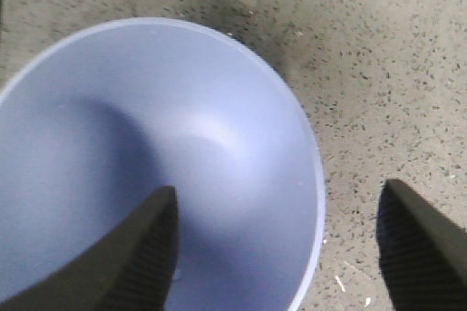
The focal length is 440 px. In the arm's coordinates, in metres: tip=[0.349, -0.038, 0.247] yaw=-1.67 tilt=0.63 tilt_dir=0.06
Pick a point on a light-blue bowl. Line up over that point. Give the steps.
Light-blue bowl: pixel (152, 169)
Spot straight below the gripper: (302, 215)
Offset right in the image ≈ -0.085 m
Offset up in the image ≈ 0.027 m
Image right, in the arm's axes = (cos(yaw), sin(yaw)) = (cos(-1.67), sin(-1.67)) = (-0.099, -0.995)
Image up, in the arm's axes = (-sin(yaw), cos(yaw)) = (0.995, -0.099)
Move = offset right × image right + offset up × image up = -0.085 × (-0.099, -0.995) + 0.027 × (0.995, -0.099) = (0.035, 0.082) m
New position = tip + move = (0.349, -0.038) + (0.035, 0.082) = (0.384, 0.044) m
Distance to move = √(0.035² + 0.082²) = 0.089 m
Already lined up (within 0.02 m)? 0.089 ≥ 0.02, so no
